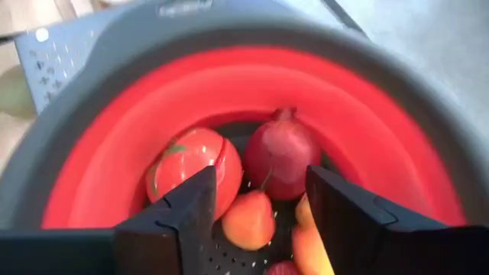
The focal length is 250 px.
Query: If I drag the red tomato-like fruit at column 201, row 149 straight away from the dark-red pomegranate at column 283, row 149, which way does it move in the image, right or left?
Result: Left.
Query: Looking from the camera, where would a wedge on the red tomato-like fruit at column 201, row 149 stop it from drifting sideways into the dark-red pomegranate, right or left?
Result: Right.
